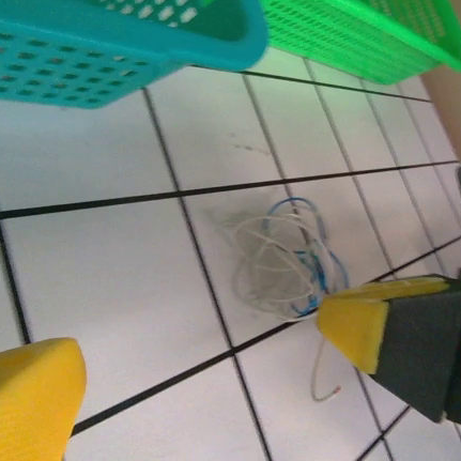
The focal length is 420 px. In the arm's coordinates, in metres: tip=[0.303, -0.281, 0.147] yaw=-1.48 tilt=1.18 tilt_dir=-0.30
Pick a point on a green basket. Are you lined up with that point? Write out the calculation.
Green basket: at (367, 12)
Spot straight below the gripper: (66, 411)
Error right in the image ≈ 0.113 m
Error up in the image ≈ 0.276 m
Image right, in the arm's axes = (cos(yaw), sin(yaw)) = (cos(-1.48), sin(-1.48)) = (0.091, -0.996)
Image up, in the arm's axes = (-sin(yaw), cos(yaw)) = (0.996, 0.091)
Move = error right × image right + error up × image up = 0.113 × (0.091, -0.996) + 0.276 × (0.996, 0.091) = (0.285, -0.087) m
New position = tip + move = (0.303, -0.281) + (0.285, -0.087) = (0.588, -0.368) m
Length of the move = √(0.285² + (-0.087)²) = 0.298 m
Lined up (within 0.02 m)? 0.298 ≥ 0.02, so no
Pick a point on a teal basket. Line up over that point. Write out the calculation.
Teal basket: at (70, 27)
Spot straight below the gripper: (66, 411)
Error right in the image ≈ -0.061 m
Error up in the image ≈ 0.092 m
Image right, in the arm's axes = (cos(yaw), sin(yaw)) = (cos(-1.48), sin(-1.48)) = (0.091, -0.996)
Image up, in the arm's axes = (-sin(yaw), cos(yaw)) = (0.996, 0.091)
Move = error right × image right + error up × image up = -0.061 × (0.091, -0.996) + 0.092 × (0.996, 0.091) = (0.086, 0.069) m
New position = tip + move = (0.303, -0.281) + (0.086, 0.069) = (0.389, -0.212) m
Length of the move = √(0.086² + 0.069²) = 0.110 m
Lined up already (within 0.02 m)? 0.110 ≥ 0.02, so no
